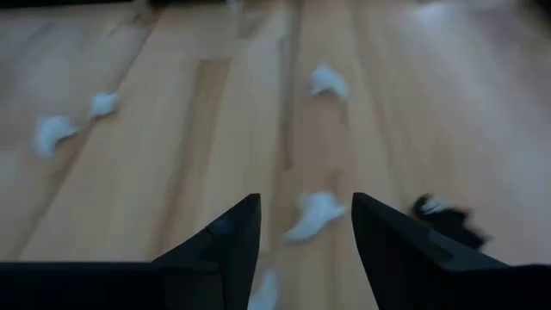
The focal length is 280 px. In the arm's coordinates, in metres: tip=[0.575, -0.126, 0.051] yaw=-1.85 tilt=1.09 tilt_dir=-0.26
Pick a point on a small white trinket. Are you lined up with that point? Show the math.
Small white trinket: at (315, 213)
Where the gripper would land if lowered straight down: (301, 252)
Offset right in the image ≈ 0.008 m
Offset up in the image ≈ 0.021 m
Image right, in the arm's axes = (cos(yaw), sin(yaw)) = (cos(-1.85), sin(-1.85)) = (-0.276, -0.961)
Image up, in the arm's axes = (-sin(yaw), cos(yaw)) = (0.961, -0.276)
Move = offset right × image right + offset up × image up = 0.008 × (-0.276, -0.961) + 0.021 × (0.961, -0.276) = (0.018, -0.013) m
Target = tip + move = (0.575, -0.126) + (0.018, -0.013) = (0.593, -0.139) m
Length of the move = √(0.018² + (-0.013)²) = 0.022 m
Lined up (within 0.02 m)? 0.022 ≥ 0.02, so no
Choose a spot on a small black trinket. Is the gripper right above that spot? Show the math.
Small black trinket: at (441, 214)
Where the gripper would land if lowered straight down: (301, 252)
Offset right in the image ≈ 0.072 m
Offset up in the image ≈ 0.013 m
Image right, in the arm's axes = (cos(yaw), sin(yaw)) = (cos(-1.85), sin(-1.85)) = (-0.276, -0.961)
Image up, in the arm's axes = (-sin(yaw), cos(yaw)) = (0.961, -0.276)
Move = offset right × image right + offset up × image up = 0.072 × (-0.276, -0.961) + 0.013 × (0.961, -0.276) = (-0.007, -0.073) m
Target = tip + move = (0.575, -0.126) + (-0.007, -0.073) = (0.568, -0.199) m
Length of the move = √((-0.007)² + (-0.073)²) = 0.073 m
Lined up (within 0.02 m)? 0.073 ≥ 0.02, so no
